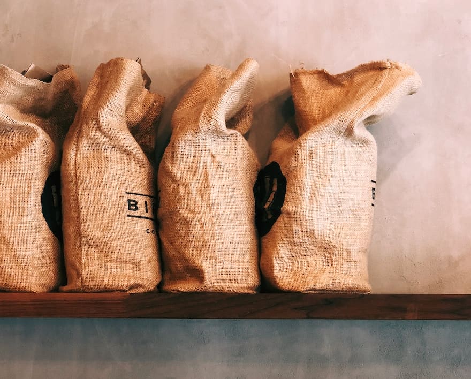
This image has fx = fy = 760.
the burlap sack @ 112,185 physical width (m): 0.15
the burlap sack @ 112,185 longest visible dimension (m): 0.39
